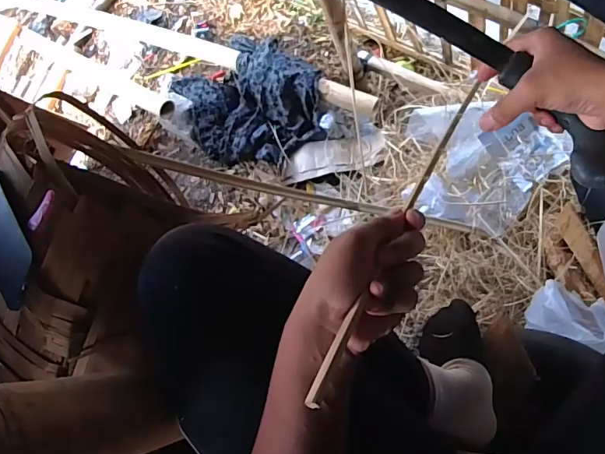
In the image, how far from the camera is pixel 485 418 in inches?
23.58

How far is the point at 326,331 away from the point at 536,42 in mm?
293

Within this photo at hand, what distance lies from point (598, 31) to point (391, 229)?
67.7 centimetres

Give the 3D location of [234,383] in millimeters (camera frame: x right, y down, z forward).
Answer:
(-74, 154, 459)

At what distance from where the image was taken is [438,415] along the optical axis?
0.541 meters

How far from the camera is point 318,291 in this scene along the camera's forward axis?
1.144 feet

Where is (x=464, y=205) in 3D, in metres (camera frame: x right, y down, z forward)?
(0.382, -0.051, 1.083)

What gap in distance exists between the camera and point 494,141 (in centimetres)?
105.6

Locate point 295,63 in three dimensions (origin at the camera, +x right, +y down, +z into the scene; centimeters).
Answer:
(-3.6, -45.5, 130.2)

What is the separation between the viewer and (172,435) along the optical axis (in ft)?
1.421

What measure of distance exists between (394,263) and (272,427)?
0.164 meters

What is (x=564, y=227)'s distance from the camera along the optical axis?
0.839m

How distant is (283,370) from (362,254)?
0.108 m

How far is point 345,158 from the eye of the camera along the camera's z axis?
52.04 inches

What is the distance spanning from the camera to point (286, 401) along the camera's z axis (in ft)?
1.156

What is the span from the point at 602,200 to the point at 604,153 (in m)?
0.481

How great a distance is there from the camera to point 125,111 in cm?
162.3
